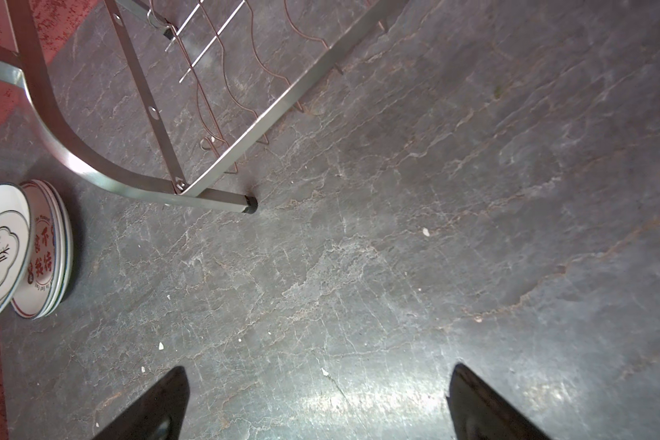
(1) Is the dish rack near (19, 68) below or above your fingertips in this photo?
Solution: above
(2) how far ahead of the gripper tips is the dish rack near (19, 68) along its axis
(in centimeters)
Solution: 10.1
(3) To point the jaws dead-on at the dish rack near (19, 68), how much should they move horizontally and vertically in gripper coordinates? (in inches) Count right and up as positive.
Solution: -6.3, 3.9
